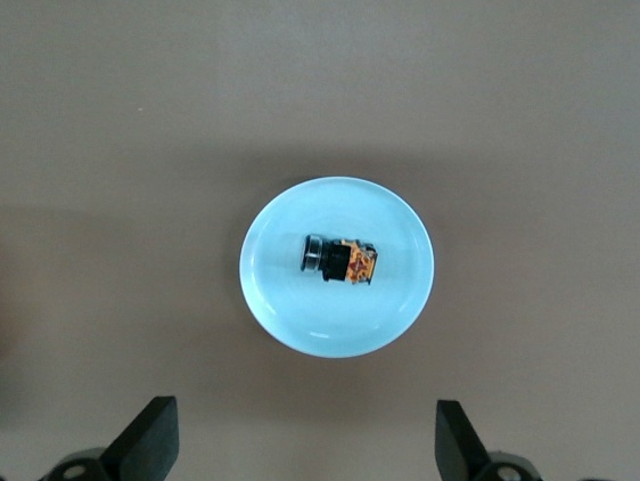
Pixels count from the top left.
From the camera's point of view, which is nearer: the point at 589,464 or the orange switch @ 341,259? It's the orange switch @ 341,259.
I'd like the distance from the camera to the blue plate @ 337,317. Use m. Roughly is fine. 0.45 m or so.
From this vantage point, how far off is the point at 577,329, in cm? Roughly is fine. The point at 577,329 sits about 46 cm away.
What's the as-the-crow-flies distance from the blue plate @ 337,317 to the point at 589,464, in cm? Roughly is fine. Approximately 37 cm.
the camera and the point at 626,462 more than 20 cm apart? yes
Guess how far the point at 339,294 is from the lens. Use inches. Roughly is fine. I'd say 17 in.
